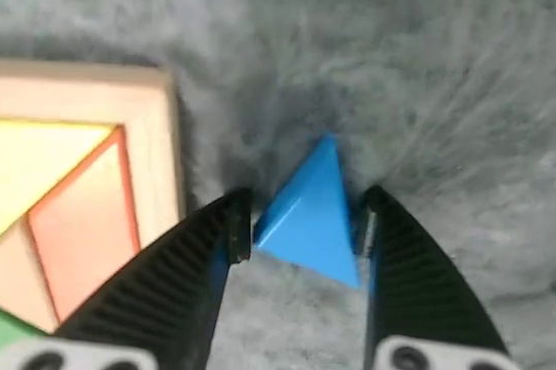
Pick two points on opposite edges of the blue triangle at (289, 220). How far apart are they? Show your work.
True span ≈ 2.4 cm
Opposite edges: (255, 228), (349, 209)
Span in the image = √((349 − 255)² + (228 − 209)²) = 96 px
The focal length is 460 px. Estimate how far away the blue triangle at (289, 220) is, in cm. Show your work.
Distance from the camera = focal length × true span ÷ span in the image = 460 × 2.4 ÷ 96 = 11.5 cm
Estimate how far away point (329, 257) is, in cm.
11.2
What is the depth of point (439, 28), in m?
0.086
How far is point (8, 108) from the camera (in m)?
0.092
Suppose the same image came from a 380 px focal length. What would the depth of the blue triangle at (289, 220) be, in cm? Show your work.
Distance from the camera = focal length × true span ÷ span in the image = 380 × 2.4 ÷ 96 = 9.5 cm
